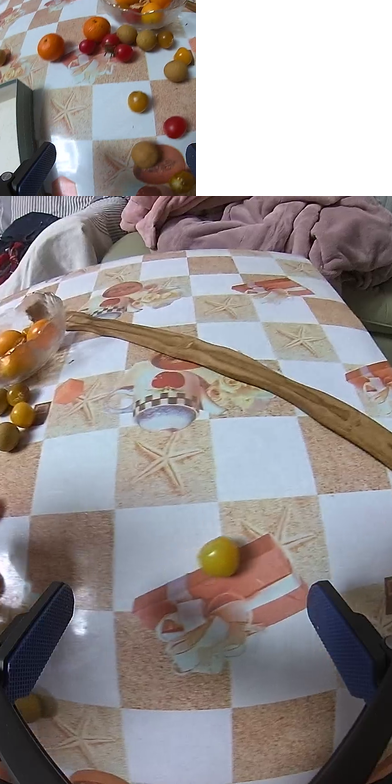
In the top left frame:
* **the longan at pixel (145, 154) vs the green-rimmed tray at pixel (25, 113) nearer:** longan
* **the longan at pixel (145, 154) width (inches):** 0.9
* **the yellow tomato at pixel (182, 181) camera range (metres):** 0.119
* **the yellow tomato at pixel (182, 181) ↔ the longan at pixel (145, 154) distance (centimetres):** 4.4
